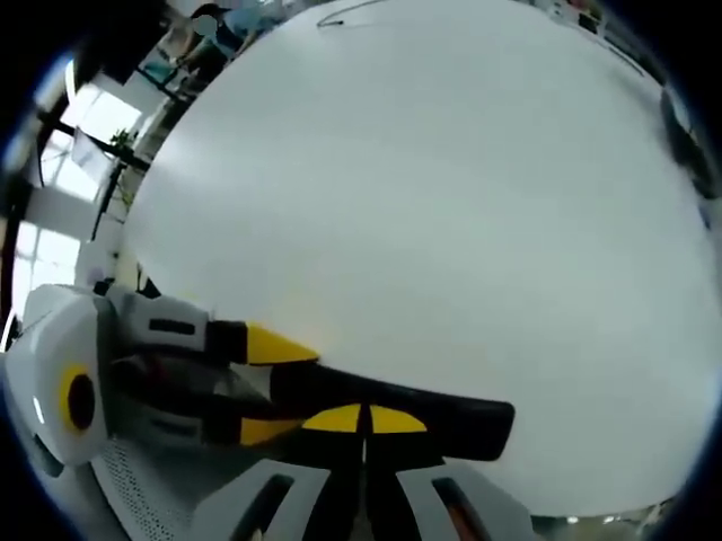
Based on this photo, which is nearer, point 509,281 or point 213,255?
point 509,281

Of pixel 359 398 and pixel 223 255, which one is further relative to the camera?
pixel 223 255

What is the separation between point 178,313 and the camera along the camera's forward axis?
0.094 metres

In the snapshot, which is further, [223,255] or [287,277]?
[223,255]

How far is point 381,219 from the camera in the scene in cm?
15.4

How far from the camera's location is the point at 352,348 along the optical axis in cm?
14.5

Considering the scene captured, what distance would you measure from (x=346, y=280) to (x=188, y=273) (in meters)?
0.193

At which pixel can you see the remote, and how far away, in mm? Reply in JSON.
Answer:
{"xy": [451, 415], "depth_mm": 108}

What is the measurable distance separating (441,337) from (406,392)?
37 millimetres

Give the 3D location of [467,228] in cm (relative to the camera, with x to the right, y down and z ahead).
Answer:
(6.5, -3.9, 13.6)

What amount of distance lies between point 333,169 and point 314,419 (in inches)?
6.87

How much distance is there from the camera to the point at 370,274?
0.493 ft

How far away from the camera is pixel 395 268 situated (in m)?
0.146

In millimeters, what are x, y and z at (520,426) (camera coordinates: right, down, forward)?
(97, 83, 105)

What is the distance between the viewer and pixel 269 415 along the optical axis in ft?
0.411

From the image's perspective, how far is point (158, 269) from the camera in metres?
0.250

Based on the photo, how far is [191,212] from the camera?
239 millimetres

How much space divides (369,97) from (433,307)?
210 mm
